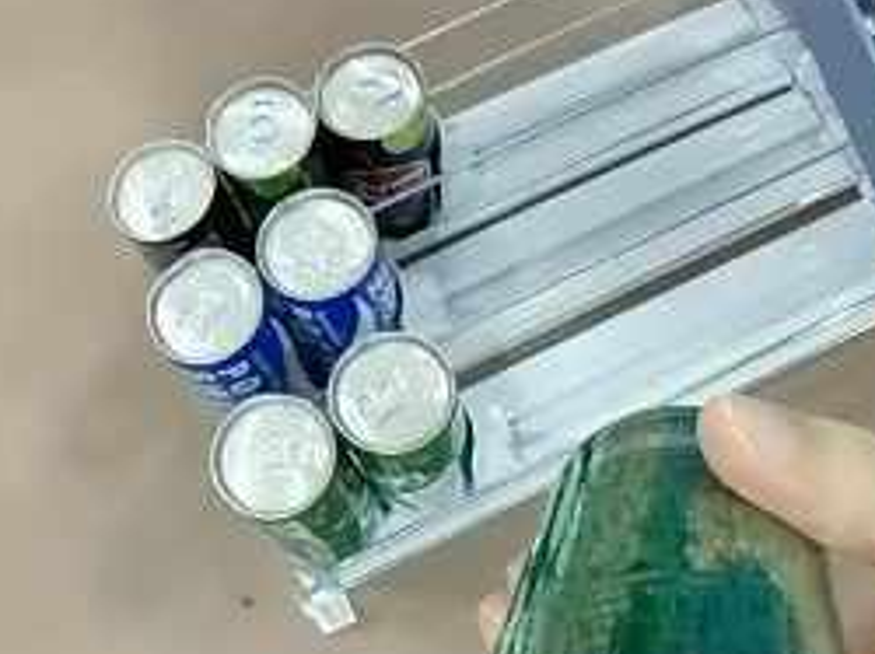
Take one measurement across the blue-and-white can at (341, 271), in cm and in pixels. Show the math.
True size ≈ 4.8 cm
Edges: (279, 303), (382, 252)
Size in the image = √((382 − 279)² + (303 − 252)²) = 115 px
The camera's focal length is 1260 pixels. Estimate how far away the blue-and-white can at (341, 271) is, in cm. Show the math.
Depth = focal length × true size / size in the image = 1260 × 4.8 / 115 = 52.6 cm
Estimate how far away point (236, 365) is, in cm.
52.4
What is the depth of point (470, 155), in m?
0.68
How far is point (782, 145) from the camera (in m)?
0.67
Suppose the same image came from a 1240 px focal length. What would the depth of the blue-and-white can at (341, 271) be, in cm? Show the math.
Depth = focal length × true size / size in the image = 1240 × 4.8 / 115 = 51.8 cm
